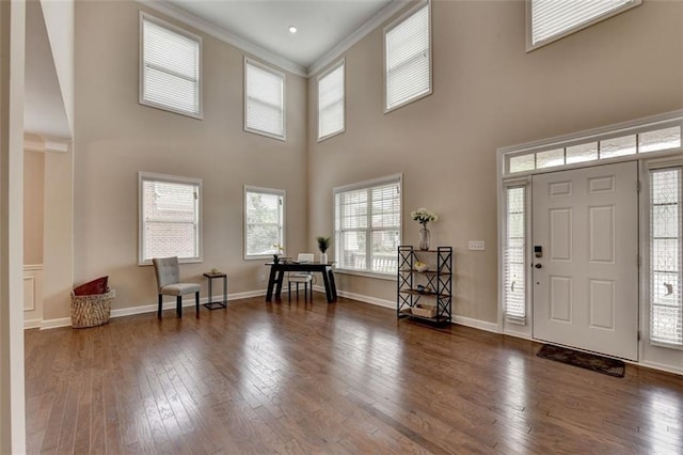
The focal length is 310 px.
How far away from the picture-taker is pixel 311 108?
24.2 ft

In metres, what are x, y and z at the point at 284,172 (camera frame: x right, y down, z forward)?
(-1.28, -1.24, 7.00)

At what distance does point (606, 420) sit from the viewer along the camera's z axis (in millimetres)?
2189

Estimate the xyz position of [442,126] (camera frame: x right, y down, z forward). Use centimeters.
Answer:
(154, -154, 475)

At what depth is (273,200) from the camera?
22.5 feet

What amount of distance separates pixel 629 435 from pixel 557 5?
4313 mm

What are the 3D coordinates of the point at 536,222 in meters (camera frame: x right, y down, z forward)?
(2.37, -0.06, 3.80)

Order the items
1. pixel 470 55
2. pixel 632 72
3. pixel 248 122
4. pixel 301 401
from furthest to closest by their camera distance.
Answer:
pixel 248 122 → pixel 470 55 → pixel 632 72 → pixel 301 401

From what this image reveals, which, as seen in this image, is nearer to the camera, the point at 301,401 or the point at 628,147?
the point at 301,401

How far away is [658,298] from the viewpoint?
3.01m

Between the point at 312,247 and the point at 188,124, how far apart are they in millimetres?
3519

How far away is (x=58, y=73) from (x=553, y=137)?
5045mm

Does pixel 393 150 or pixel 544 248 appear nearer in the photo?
pixel 544 248

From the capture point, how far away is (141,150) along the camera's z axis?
5.20 m

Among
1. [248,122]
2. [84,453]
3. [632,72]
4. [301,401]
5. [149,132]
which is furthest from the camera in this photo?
[248,122]

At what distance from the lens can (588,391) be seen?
8.44 feet

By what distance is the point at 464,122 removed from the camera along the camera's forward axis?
4480 mm

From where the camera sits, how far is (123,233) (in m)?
4.98

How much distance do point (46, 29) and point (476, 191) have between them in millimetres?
4511

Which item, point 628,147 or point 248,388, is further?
point 628,147

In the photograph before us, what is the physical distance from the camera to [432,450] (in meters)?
1.88

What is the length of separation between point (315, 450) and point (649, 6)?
15.8ft

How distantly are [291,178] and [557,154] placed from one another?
506 cm
